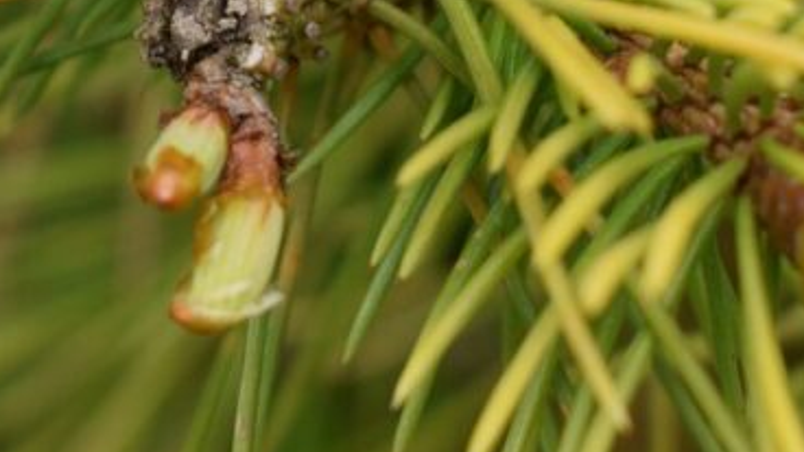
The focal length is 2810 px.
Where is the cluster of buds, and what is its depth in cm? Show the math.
Pixel: (226, 201)
Edge pixels: (208, 73), (230, 328)
Span in the image = √((230 − 208)² + (328 − 73)²) = 256 px
Actual span ≈ 1.3 cm
Distance = focal length × actual span / span in the image = 2810 × 1.3 / 256 = 14.3 cm
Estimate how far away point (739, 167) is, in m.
0.145
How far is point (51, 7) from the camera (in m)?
0.167
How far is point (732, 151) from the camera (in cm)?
14.7
